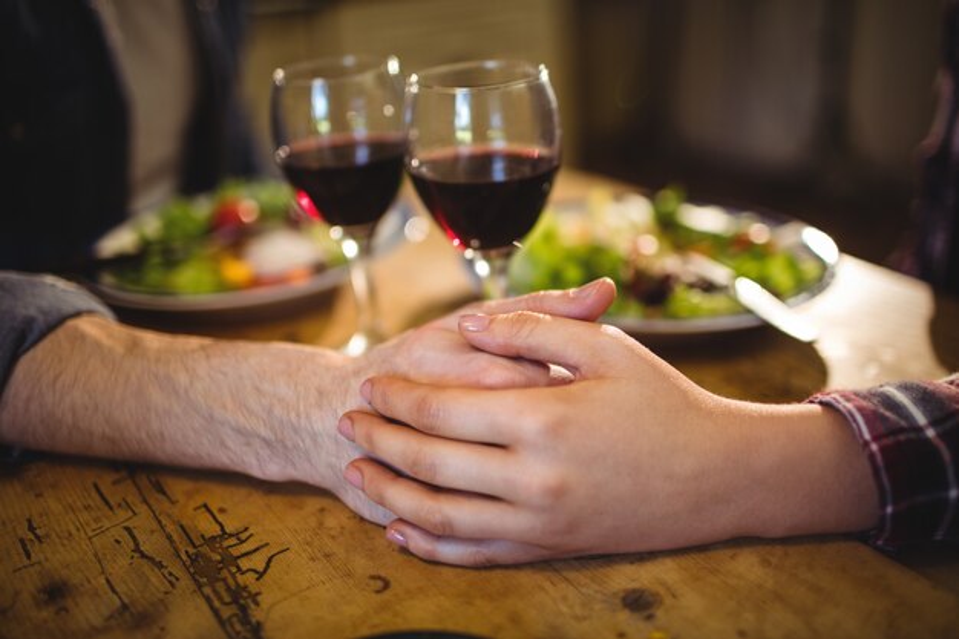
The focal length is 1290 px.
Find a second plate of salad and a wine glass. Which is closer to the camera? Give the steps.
Second plate of salad: at (664, 265), depth ≈ 97.1 cm
Wine glass: at (342, 157), depth ≈ 87.9 cm
Comparison: 87.9 < 97.1
Answer: wine glass
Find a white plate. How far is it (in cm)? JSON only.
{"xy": [258, 293], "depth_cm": 96.6}
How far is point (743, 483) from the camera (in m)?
0.68
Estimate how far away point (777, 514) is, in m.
0.69
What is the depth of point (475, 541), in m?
0.69
